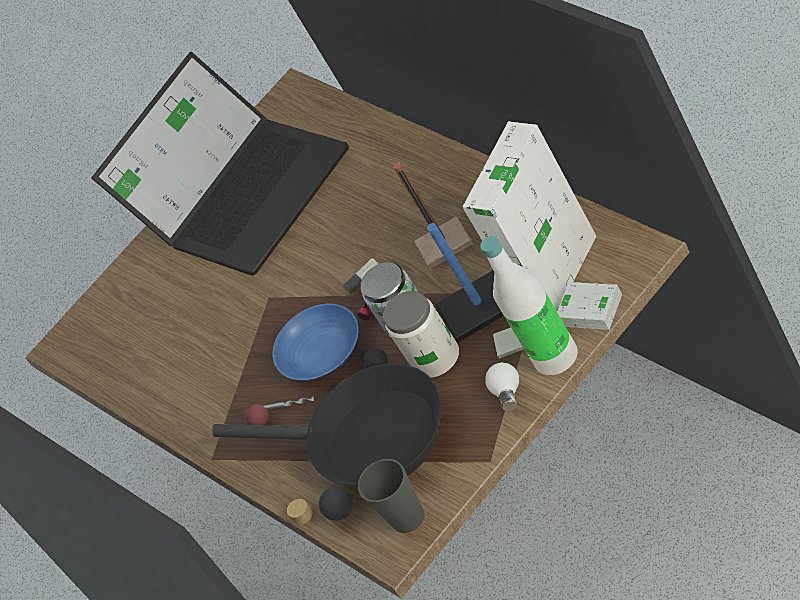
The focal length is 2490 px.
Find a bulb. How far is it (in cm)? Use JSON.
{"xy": [503, 384], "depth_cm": 400.2}
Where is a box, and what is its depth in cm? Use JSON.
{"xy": [531, 209], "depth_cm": 399.4}
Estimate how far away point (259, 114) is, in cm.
466.1
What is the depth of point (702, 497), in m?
4.653
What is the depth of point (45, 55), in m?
6.255
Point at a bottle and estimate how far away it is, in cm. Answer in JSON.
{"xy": [529, 312], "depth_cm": 391.4}
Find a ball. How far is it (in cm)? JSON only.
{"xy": [256, 415], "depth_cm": 418.5}
